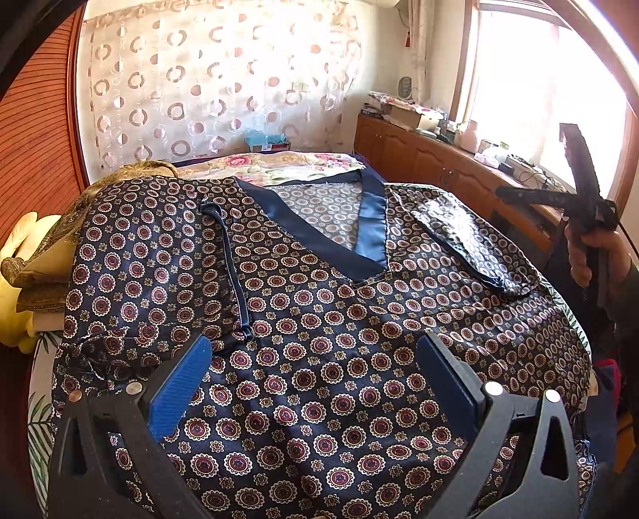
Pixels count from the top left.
[request] From the viewpoint of this shot, is pixel column 168, row 292 under 100 millimetres away? (Y/N)
[reply] N
[request] From the viewpoint of this shot, is pixel column 145, row 110 under 3000 millimetres away? (Y/N)
[reply] Y
[request] From the viewpoint of this shot, is pixel column 438, row 418 under 250 millimetres away? (Y/N)
[reply] Y
